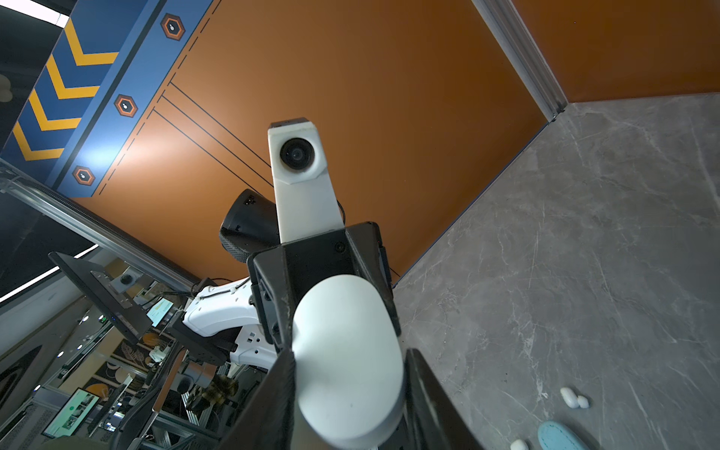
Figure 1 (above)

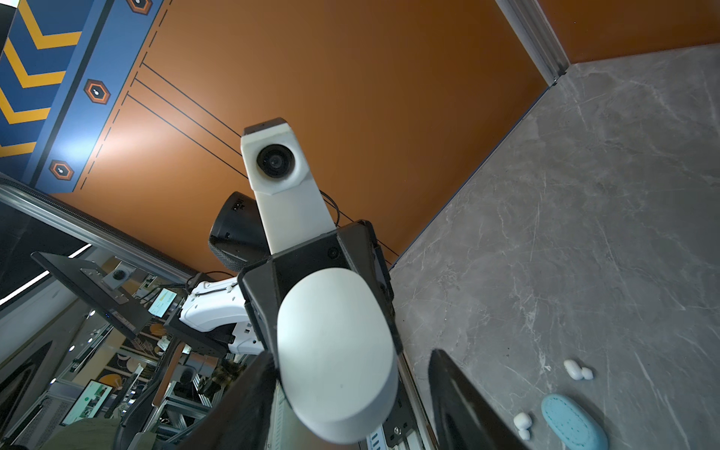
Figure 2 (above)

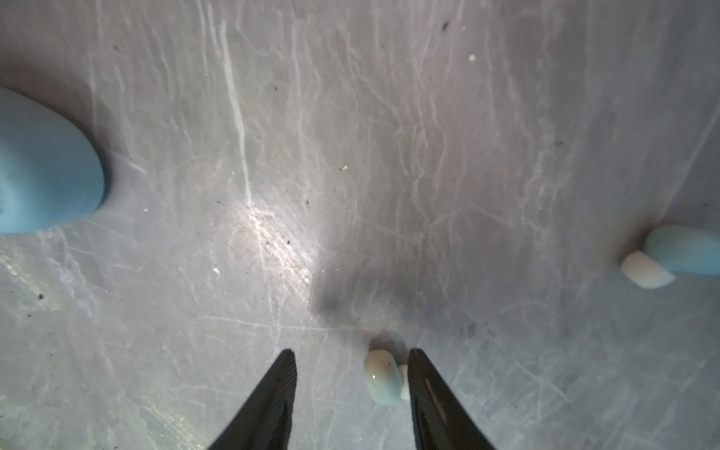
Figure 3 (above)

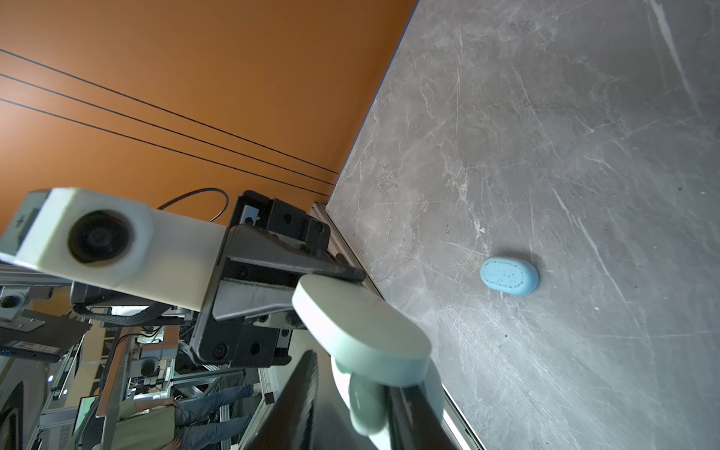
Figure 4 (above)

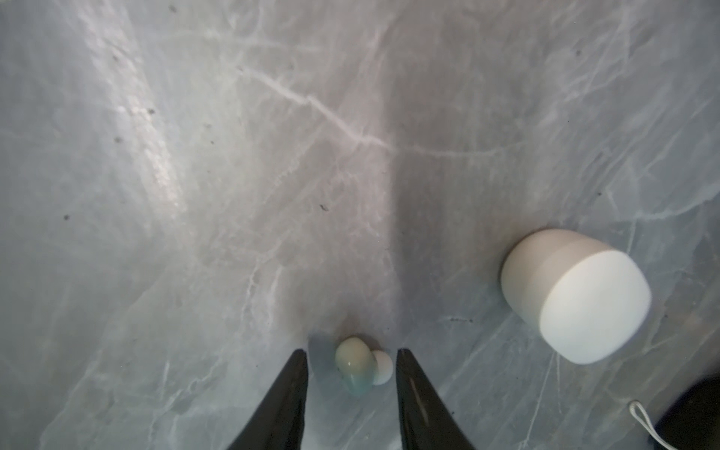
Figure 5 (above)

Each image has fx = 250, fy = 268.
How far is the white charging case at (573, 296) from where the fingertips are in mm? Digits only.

83

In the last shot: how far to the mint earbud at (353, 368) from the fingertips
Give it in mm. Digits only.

8

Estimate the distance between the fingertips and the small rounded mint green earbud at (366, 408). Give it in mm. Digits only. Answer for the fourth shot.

15

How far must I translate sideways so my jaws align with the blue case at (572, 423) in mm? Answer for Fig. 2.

246 right

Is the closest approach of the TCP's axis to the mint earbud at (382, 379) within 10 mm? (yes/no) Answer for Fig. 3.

No

